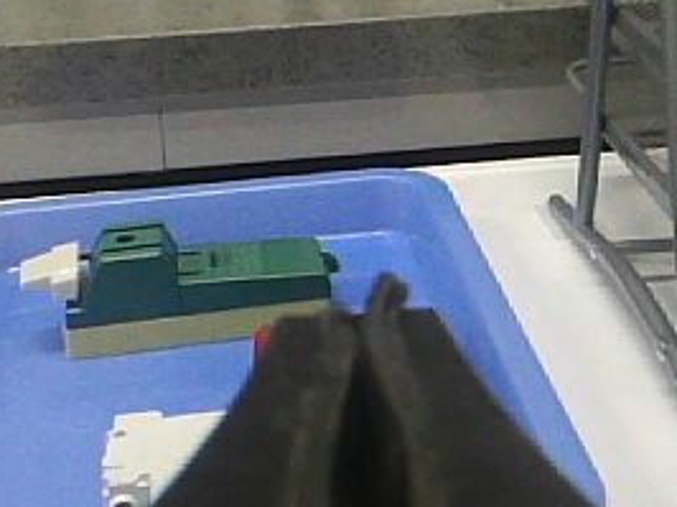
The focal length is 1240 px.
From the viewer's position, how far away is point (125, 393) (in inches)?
21.19

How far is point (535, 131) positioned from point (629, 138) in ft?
0.58

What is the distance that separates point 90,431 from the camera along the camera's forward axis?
1.681ft

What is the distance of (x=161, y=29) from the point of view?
2.330 feet

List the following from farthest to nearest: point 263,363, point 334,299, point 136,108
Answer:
point 136,108 > point 334,299 > point 263,363

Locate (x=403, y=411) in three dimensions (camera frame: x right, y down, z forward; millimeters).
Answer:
(5, 12, 97)

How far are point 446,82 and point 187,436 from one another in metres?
0.35

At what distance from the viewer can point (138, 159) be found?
0.75m

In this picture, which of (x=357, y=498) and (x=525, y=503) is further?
(x=357, y=498)

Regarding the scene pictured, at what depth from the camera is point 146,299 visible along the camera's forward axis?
0.56m

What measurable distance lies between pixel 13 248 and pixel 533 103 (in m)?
0.31

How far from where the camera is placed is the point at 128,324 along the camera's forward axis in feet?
1.84

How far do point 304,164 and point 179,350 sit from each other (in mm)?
217

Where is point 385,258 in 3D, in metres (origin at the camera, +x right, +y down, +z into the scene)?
(0.024, 0.002, 0.632)

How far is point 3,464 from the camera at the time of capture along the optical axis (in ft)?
1.63

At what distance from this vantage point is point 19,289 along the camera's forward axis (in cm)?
62.6

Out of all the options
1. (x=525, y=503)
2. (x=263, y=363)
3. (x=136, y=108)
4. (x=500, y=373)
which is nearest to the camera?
(x=525, y=503)

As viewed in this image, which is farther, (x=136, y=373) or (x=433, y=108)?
(x=433, y=108)

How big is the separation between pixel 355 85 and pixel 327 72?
1.9cm

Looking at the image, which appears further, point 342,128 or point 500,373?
point 342,128

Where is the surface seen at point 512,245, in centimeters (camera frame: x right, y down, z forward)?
(9.0, -0.4, 64.5)

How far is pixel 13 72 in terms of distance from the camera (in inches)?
27.98

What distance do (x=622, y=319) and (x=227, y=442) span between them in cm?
49.7
